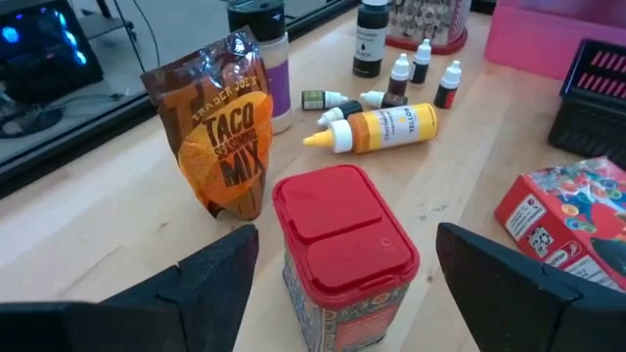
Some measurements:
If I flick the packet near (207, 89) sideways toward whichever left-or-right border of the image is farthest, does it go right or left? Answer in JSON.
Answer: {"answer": "right"}
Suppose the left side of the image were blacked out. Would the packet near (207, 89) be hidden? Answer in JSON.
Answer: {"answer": "yes"}
